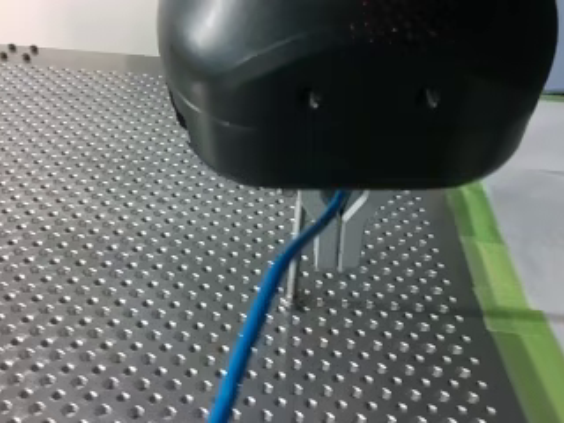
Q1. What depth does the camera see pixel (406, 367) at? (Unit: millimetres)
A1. Approximately 376 mm.

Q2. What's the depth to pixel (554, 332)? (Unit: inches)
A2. Its depth is about 16 in.

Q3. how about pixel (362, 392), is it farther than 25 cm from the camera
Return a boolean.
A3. true

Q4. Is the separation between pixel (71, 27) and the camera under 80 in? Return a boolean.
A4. true

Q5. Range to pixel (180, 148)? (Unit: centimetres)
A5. About 59 cm.

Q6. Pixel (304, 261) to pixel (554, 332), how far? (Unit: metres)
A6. That's roughly 0.21 m.

